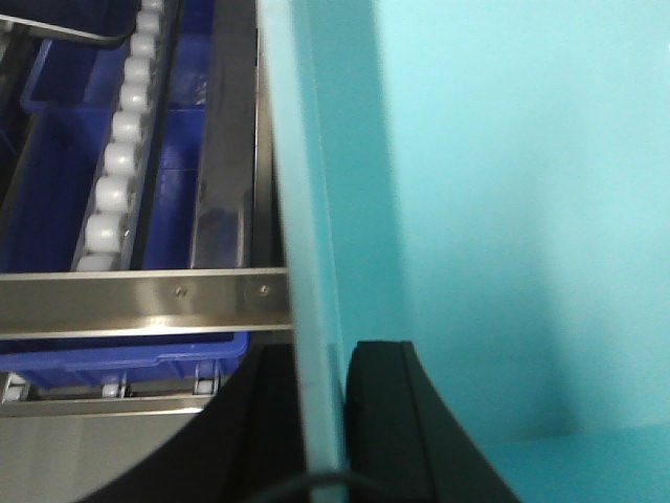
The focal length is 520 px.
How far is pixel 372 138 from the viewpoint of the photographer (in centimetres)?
20.9

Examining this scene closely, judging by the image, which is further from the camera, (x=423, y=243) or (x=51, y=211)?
(x=51, y=211)

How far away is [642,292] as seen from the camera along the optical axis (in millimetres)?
201

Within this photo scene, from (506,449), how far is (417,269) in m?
0.079

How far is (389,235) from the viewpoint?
20.7 centimetres

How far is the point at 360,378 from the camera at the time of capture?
9.5 centimetres

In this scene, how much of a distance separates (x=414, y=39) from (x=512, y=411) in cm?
15.3

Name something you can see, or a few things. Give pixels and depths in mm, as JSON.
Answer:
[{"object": "roller track", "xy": [113, 178], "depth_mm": 408}, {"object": "pale cyan bin", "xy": [503, 211], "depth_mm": 208}, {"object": "steel rail", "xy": [127, 298], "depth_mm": 349}]

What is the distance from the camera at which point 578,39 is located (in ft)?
0.669

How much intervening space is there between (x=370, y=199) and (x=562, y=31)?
0.100 meters

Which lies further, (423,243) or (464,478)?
(423,243)

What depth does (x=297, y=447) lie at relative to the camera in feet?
0.259

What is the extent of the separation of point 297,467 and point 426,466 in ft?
0.061

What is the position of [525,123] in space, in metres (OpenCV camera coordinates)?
(0.082, -0.043, 0.210)

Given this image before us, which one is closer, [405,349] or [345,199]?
[405,349]

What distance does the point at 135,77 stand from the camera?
0.458m

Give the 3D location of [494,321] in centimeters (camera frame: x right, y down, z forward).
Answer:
(6.8, 3.6, 20.4)

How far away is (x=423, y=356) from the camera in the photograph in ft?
0.676
